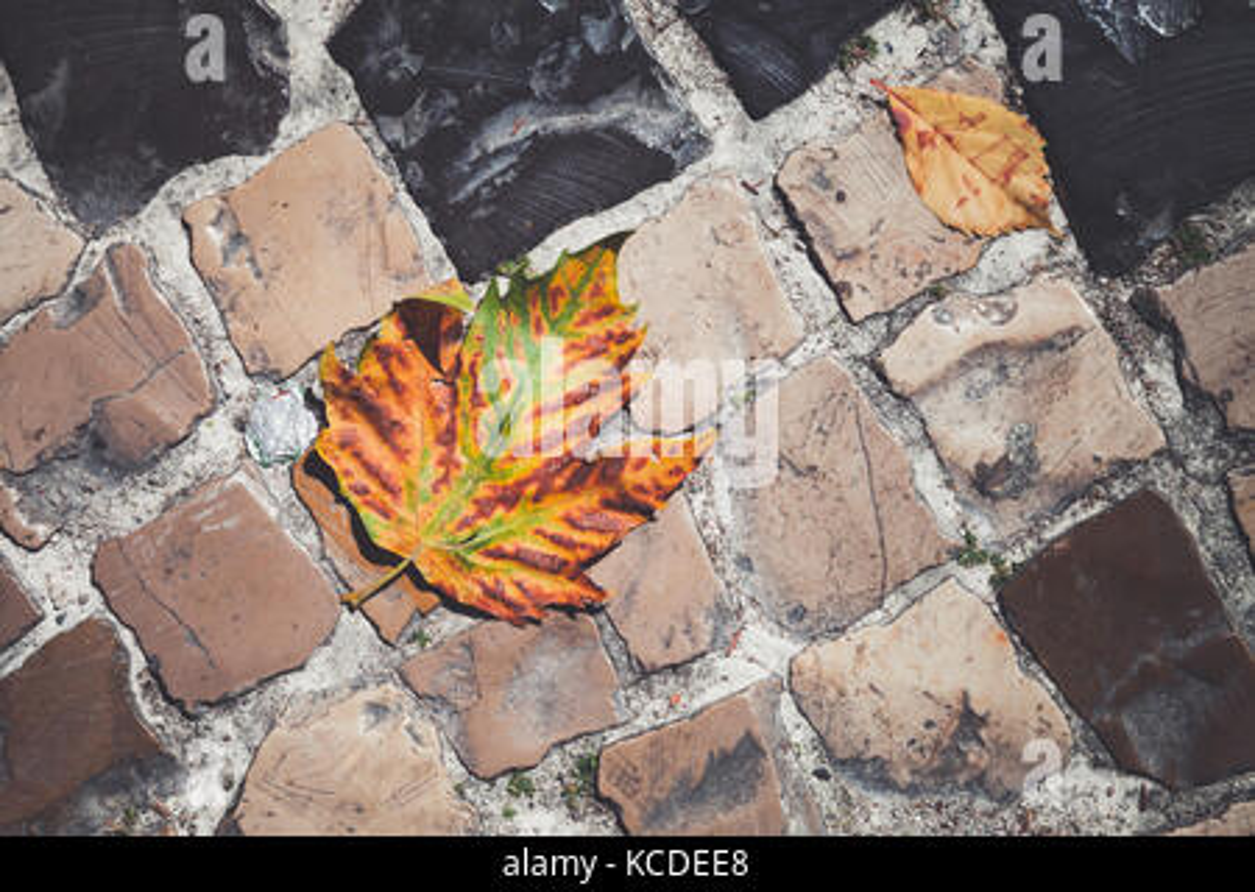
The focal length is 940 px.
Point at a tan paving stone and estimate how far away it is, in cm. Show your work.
Position in the image: (1019, 397)
Edge pixels: (913, 321), (1142, 458)
Span in pixels = sqrt((1142 - 913)^2 + (458 - 321)^2) = 267 px
Physical span: about 10.1 cm
Distance from the camera = focal length * physical span / span in pixels = 940 * 10.1 / 267 = 35.6 cm
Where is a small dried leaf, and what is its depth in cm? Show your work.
Position in the image: (971, 160)
Edge pixels: (874, 82), (1055, 232)
Span in pixels = sqrt((1055 - 874)^2 + (232 - 82)^2) = 235 px
Physical span: about 8.9 cm
Distance from the camera = focal length * physical span / span in pixels = 940 * 8.9 / 235 = 35.6 cm
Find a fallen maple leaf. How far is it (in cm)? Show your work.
Position in the image: (500, 439)
Edge pixels: (358, 603), (614, 246)
Span in pixels = sqrt((614 - 358)^2 + (603 - 246)^2) = 439 px
Physical span: about 16.0 cm
Distance from the camera = focal length * physical span / span in pixels = 940 * 16.0 / 439 = 34.3 cm
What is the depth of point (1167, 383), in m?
0.358
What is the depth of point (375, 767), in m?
0.361
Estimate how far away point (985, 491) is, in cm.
35.8
